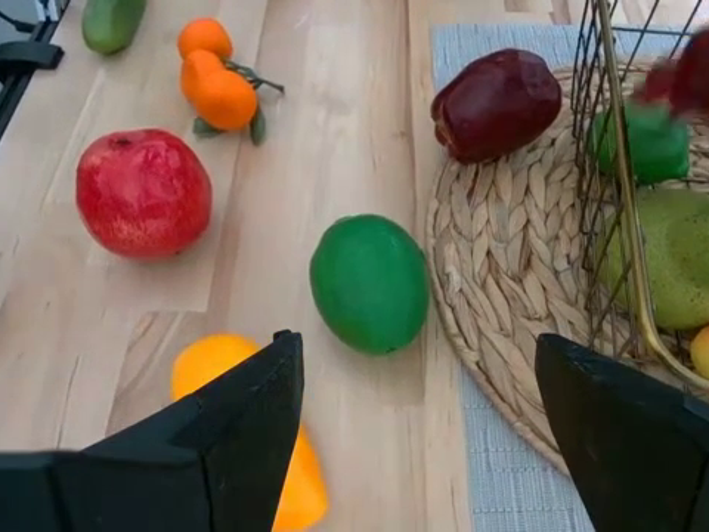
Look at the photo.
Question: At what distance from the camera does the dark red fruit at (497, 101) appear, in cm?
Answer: 30.7

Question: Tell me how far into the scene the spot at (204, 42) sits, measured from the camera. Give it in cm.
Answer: 38.5

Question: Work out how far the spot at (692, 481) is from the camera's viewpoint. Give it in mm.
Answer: 59

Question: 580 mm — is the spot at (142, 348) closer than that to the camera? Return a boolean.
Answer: true

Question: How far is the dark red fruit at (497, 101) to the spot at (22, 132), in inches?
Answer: 14.8

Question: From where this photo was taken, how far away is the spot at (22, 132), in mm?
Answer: 404

